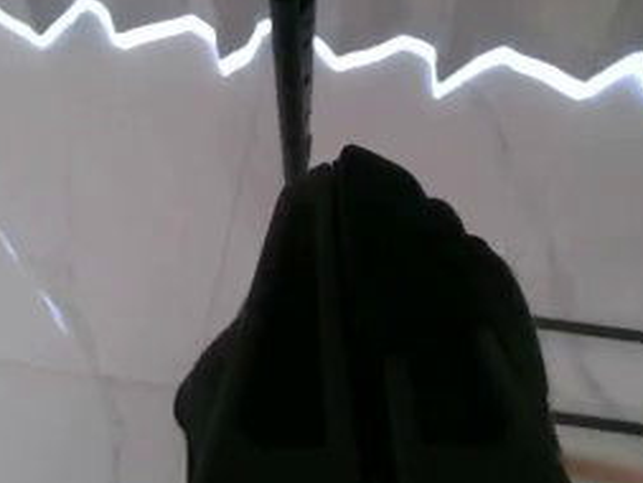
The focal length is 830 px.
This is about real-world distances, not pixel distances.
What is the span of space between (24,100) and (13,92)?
0.084 feet

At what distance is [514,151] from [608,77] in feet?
0.731

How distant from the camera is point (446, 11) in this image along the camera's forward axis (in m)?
1.349

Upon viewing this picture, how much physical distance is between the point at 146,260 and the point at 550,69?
761 millimetres

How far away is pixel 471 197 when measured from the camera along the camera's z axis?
1.360m

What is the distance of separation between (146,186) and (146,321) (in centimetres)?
23.1

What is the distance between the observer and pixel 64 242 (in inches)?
51.49

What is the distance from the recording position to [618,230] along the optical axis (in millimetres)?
1359

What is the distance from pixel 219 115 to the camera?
140.7 centimetres

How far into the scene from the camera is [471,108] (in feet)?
4.693

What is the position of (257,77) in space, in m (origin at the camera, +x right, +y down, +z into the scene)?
(-0.113, -0.286, 1.434)

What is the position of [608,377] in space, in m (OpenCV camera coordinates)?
(0.426, 0.203, 1.276)

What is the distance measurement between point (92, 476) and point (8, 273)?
1.148 ft

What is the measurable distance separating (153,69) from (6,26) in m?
0.289

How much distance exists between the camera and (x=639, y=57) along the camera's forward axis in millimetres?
1440

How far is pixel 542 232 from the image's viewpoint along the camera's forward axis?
1.352 metres

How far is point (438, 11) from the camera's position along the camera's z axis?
1363 millimetres

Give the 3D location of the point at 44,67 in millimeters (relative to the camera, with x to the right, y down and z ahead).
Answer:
(-491, -308, 1424)
